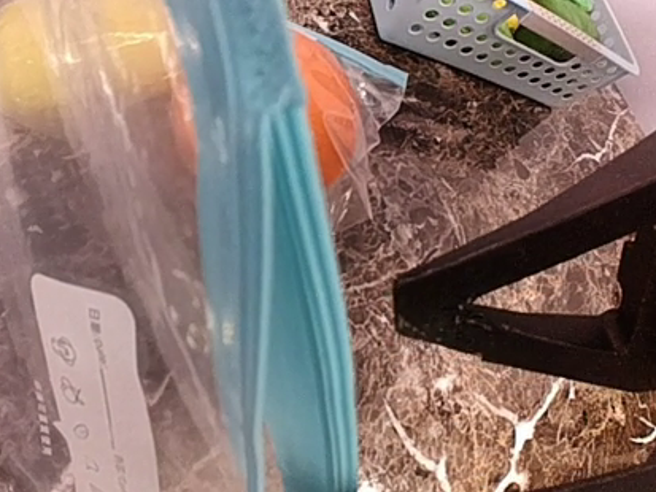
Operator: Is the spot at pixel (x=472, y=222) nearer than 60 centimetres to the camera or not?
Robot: yes
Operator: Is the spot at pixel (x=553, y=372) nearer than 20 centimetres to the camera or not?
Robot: yes
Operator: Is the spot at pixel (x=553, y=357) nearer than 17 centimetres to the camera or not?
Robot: yes
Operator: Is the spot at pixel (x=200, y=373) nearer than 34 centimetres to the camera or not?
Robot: yes
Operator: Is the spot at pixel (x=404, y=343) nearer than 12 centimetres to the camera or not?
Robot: no
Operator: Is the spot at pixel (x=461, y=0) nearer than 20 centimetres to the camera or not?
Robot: no
